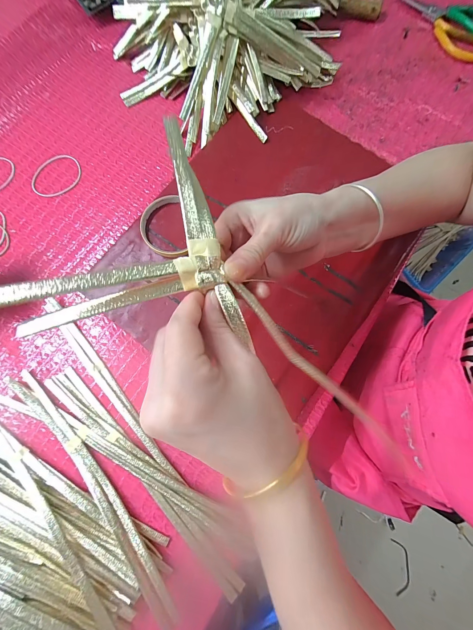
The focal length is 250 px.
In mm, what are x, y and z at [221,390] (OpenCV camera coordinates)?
(-7, 33, 107)

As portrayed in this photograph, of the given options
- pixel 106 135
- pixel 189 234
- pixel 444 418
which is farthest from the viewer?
pixel 106 135

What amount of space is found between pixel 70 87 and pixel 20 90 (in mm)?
72

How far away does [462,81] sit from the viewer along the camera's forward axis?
0.390 metres

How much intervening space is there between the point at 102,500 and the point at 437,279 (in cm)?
116.0

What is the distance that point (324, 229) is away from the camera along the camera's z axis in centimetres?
17.8

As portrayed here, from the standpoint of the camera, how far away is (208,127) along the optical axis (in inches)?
14.00

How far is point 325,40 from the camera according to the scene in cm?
36.2

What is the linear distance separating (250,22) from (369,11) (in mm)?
252

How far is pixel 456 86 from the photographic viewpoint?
388 millimetres

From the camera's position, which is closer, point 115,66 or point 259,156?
point 259,156

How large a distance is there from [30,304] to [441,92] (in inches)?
26.81

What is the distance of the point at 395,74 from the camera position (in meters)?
0.398

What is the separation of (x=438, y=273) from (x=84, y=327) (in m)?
1.176

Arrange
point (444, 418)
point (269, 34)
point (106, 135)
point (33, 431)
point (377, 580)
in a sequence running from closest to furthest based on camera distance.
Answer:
point (444, 418) → point (33, 431) → point (269, 34) → point (106, 135) → point (377, 580)

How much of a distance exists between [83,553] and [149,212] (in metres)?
0.383

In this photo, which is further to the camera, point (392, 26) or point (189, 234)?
point (392, 26)

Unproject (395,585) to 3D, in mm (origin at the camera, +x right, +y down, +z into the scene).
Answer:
(603, 1028, 945)

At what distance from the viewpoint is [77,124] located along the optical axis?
38.3 centimetres

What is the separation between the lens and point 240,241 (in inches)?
7.21

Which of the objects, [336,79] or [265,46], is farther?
[336,79]

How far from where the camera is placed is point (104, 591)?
9.76 inches

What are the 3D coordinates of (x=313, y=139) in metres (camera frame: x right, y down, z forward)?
(0.108, -0.247, 0.349)
